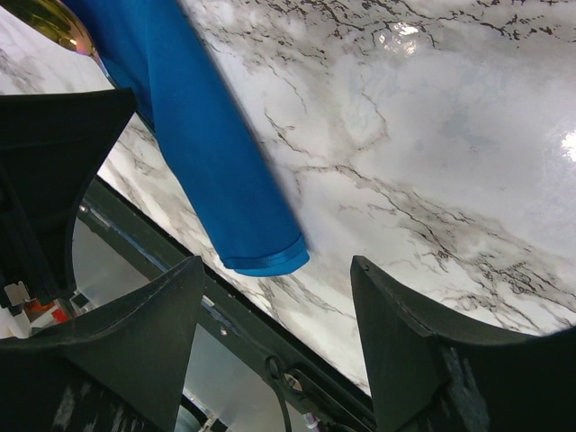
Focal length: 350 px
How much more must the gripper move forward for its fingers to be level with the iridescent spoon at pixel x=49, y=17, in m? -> 0.133 metres
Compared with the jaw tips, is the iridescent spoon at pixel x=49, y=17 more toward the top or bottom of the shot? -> Top
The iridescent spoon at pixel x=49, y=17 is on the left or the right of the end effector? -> Left
